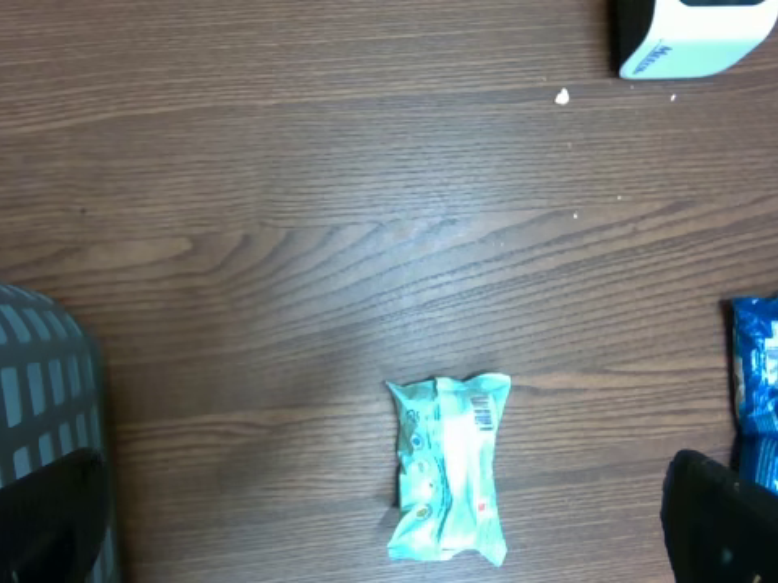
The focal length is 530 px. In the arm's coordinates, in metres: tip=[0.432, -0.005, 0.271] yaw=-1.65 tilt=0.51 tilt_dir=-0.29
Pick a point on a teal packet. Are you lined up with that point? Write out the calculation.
Teal packet: at (449, 410)
Going straight down, the gripper lands at: (330, 355)
Offset right in the picture ≈ 0.079 m
Offset up in the picture ≈ -0.035 m
Picture right, in the arm's axes = (cos(yaw), sin(yaw)) = (cos(-1.65), sin(-1.65)) = (-0.079, -0.997)
Picture up, in the arm's axes = (-sin(yaw), cos(yaw)) = (0.997, -0.079)
Move = offset right · picture right + offset up · picture up = 0.079 · (-0.079, -0.997) + (-0.035) · (0.997, -0.079) = (-0.041, -0.076) m
Target = tip + move = (0.432, -0.005) + (-0.041, -0.076) = (0.391, -0.081) m
Length of the move = √((-0.041)² + (-0.076)²) = 0.086 m
Lined up (within 0.02 m)? 0.086 ≥ 0.02, so no
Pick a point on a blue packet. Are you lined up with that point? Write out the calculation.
Blue packet: at (773, 326)
Going straight down, the gripper lands at: (330, 355)
Offset right in the picture ≈ 0.321 m
Offset up in the picture ≈ 0.022 m
Picture right, in the arm's axes = (cos(yaw), sin(yaw)) = (cos(-1.65), sin(-1.65)) = (-0.079, -0.997)
Picture up, in the arm's axes = (-sin(yaw), cos(yaw)) = (0.997, -0.079)
Move = offset right · picture right + offset up · picture up = 0.321 · (-0.079, -0.997) + 0.022 · (0.997, -0.079) = (-0.003, -0.322) m
Target = tip + move = (0.432, -0.005) + (-0.003, -0.322) = (0.429, -0.327) m
Length of the move = √((-0.003)² + (-0.322)²) = 0.322 m
Lined up (within 0.02 m)? 0.322 ≥ 0.02, so no
